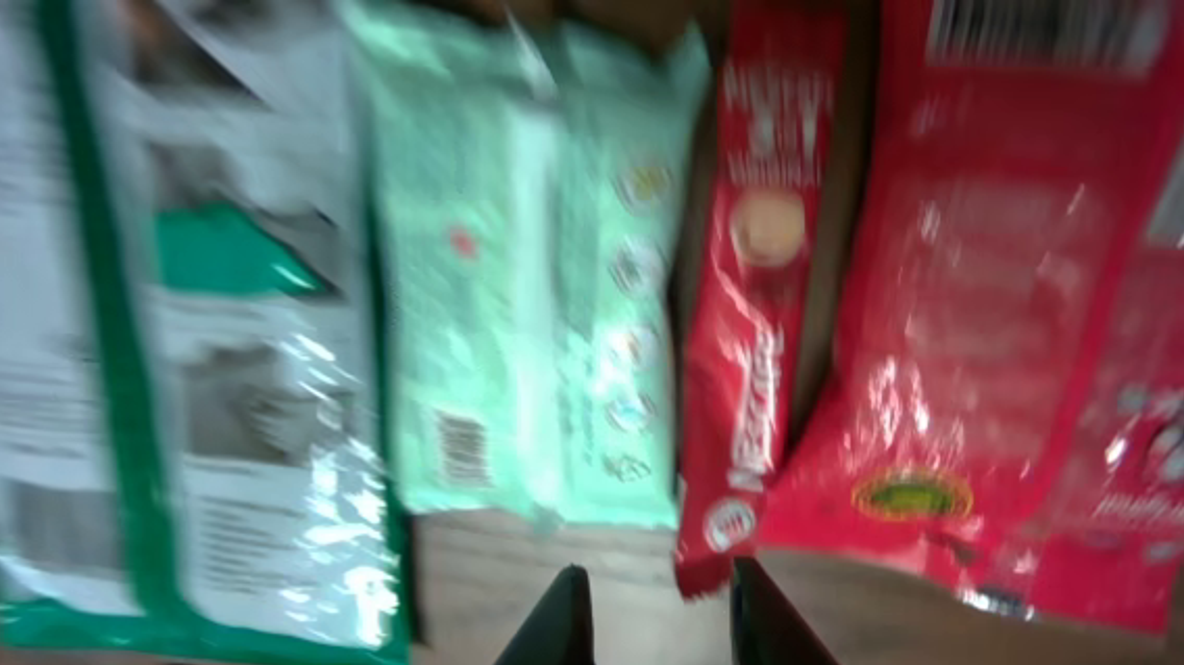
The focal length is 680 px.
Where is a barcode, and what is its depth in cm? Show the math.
Location: (1005, 32)
Edge pixels: (930, 35), (1162, 35)
Span in the image = 1162 - 930 = 232 px
Actual span: about 4.4 cm
Distance from the camera = focal length * actual span / span in the image = 680 * 4.4 / 232 = 12.9 cm
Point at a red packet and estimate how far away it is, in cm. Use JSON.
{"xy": [786, 40], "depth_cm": 15.3}
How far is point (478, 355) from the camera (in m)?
0.168
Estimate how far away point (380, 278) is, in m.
0.177
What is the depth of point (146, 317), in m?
0.181
